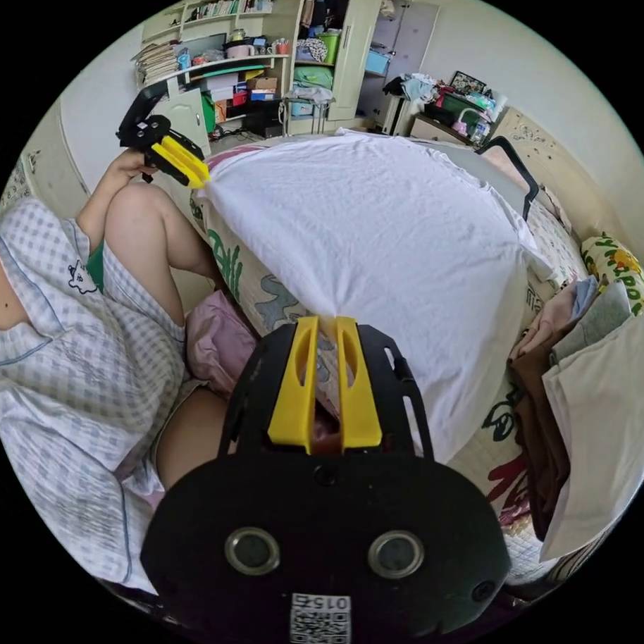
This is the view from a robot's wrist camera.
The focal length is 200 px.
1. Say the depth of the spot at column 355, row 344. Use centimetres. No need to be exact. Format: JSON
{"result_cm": 10}
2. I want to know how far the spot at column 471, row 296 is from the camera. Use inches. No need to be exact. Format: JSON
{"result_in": 8}
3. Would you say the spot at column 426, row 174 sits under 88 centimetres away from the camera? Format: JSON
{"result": true}
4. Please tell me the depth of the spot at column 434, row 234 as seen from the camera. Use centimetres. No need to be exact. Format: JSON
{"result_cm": 25}
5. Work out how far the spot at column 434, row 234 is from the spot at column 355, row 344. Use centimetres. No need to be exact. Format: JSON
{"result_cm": 26}
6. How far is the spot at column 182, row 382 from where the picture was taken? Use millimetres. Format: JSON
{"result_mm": 353}
